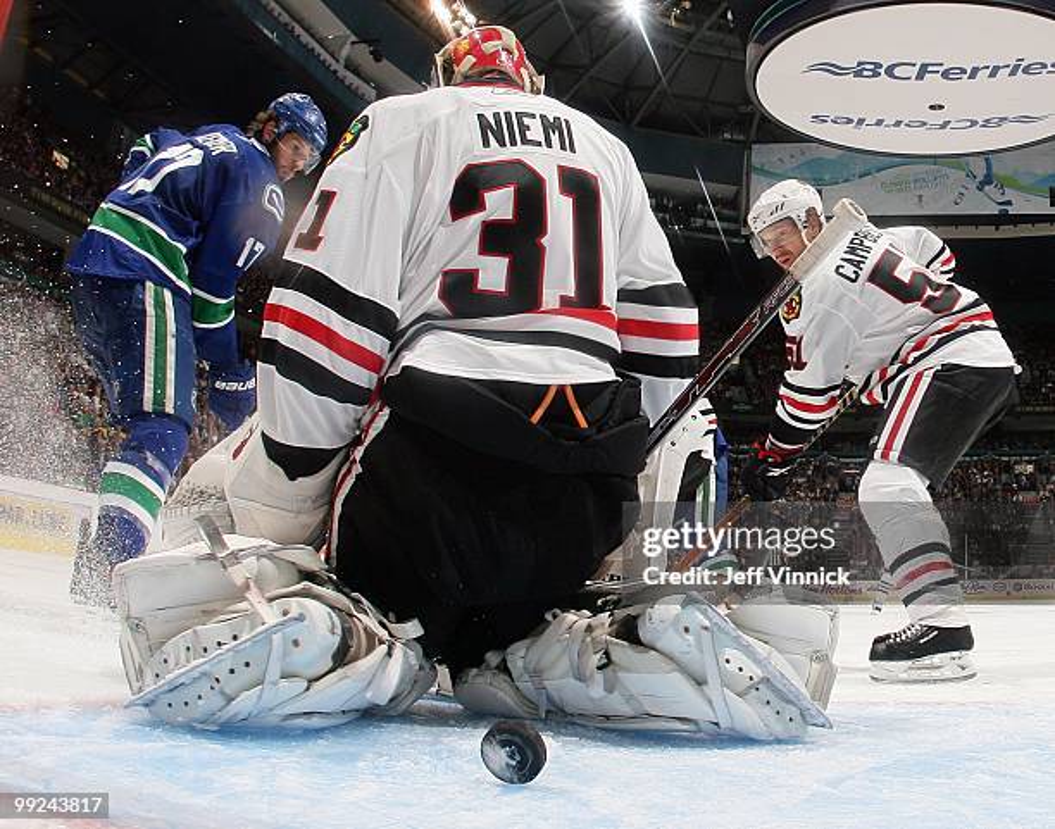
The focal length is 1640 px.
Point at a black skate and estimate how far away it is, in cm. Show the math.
Location: (923, 655)
Edges: (869, 659), (973, 647)
Size in pixels = sqrt((973 - 869)**2 + (659 - 647)**2) = 105 px
Physical size ~ 25.8 cm
Depth = focal length * physical size / size in pixels = 1640 * 25.8 / 105 = 403.0 cm
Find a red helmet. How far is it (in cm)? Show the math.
Location: (486, 59)
Edges: (436, 54), (543, 78)
Size in pixels = sqrt((543 - 436)**2 + (78 - 54)**2) = 110 px
Physical size ~ 21.1 cm
Depth = focal length * physical size / size in pixels = 1640 * 21.1 / 110 = 314.6 cm
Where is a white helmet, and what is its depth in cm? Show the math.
Location: (783, 209)
Edges: (750, 228), (814, 190)
Size in pixels = sqrt((814 - 750)**2 + (228 - 190)**2) = 74 px
Physical size ~ 21.3 cm
Depth = focal length * physical size / size in pixels = 1640 * 21.3 / 74 = 472.1 cm
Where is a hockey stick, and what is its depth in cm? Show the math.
Location: (726, 517)
Edges: (585, 590), (857, 397)
Size in pixels = sqrt((857 - 585)**2 + (590 - 397)**2) = 334 px
Physical size ~ 94.9 cm
Depth = focal length * physical size / size in pixels = 1640 * 94.9 / 334 = 466.0 cm
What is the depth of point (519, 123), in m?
2.963
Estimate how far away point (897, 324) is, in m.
4.488
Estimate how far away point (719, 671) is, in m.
2.692
